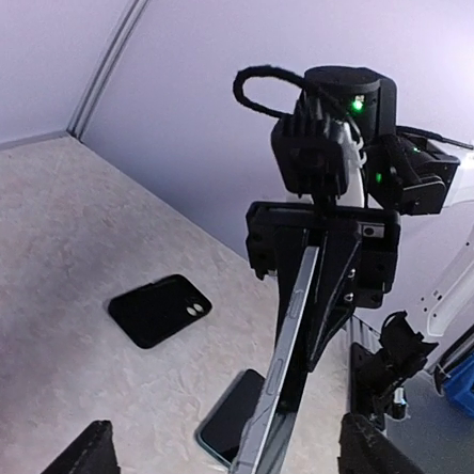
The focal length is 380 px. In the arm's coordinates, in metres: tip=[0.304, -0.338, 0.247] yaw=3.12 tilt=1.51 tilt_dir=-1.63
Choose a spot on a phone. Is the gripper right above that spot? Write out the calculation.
Phone: pixel (291, 380)
Spot straight below the gripper: below the image
Gap right in the image ≈ 0.048 m
Gap up in the image ≈ 0.056 m
Image right, in the arm's axes = (cos(yaw), sin(yaw)) = (cos(3.12), sin(3.12)) = (-1.000, 0.022)
Image up, in the arm's axes = (-sin(yaw), cos(yaw)) = (-0.022, -1.000)
Move = gap right · image right + gap up · image up = 0.048 · (-1.000, 0.022) + 0.056 · (-0.022, -1.000) = (-0.049, -0.055) m
Target = tip + move = (0.304, -0.338) + (-0.049, -0.055) = (0.255, -0.393) m
Length of the move = √((-0.049)² + (-0.055)²) = 0.074 m
Lined up (within 0.02 m)? 0.074 ≥ 0.02, so no
